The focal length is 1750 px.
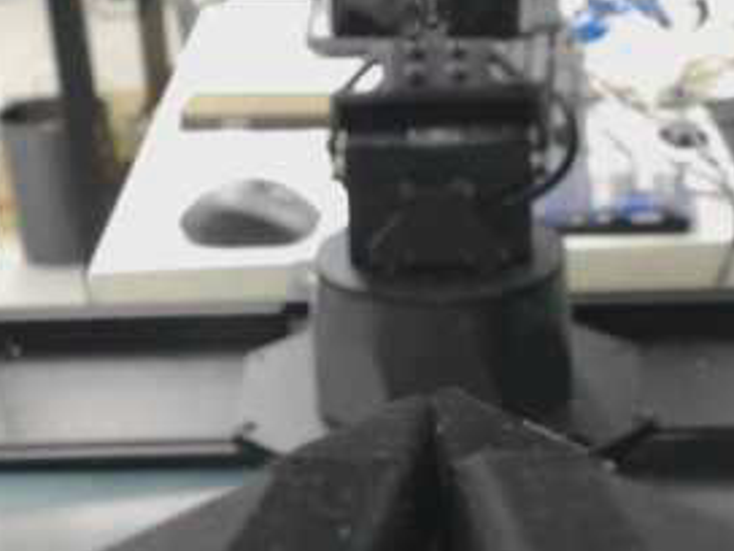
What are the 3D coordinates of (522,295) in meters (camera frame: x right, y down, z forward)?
(0.062, 0.008, 0.696)

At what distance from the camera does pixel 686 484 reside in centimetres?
72.2

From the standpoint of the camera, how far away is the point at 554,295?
71.4 centimetres

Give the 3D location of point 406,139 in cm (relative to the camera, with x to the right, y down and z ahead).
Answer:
(1.5, -5.1, 66.7)

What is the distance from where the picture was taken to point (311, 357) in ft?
2.62

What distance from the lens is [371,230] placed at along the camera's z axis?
69.0cm

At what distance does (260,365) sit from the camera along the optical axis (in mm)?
814

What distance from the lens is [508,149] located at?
667 millimetres

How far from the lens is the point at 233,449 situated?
762mm

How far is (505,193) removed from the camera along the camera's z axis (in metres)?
0.68

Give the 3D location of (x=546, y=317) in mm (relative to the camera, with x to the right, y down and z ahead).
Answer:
(73, 17, 714)

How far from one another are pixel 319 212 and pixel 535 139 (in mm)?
531

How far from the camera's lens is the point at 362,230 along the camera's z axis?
69.2 centimetres
